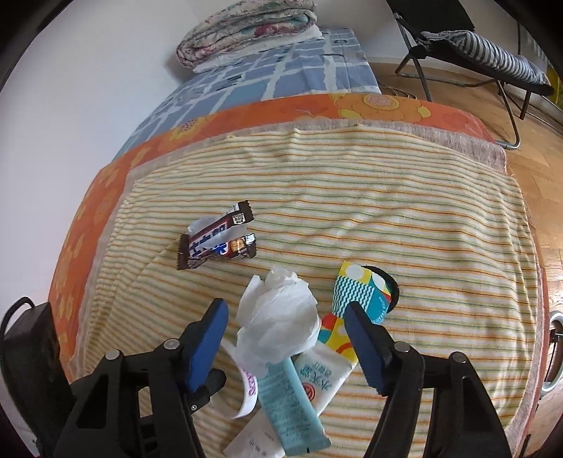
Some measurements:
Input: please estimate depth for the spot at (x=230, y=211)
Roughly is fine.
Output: Roughly 7 in
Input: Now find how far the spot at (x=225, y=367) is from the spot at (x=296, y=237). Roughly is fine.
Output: Roughly 5 in
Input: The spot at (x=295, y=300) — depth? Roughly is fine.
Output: Roughly 5 in
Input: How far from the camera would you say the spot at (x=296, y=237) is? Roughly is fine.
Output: Roughly 7 in
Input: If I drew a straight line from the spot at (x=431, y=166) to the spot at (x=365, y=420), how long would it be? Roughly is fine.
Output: Roughly 10 in
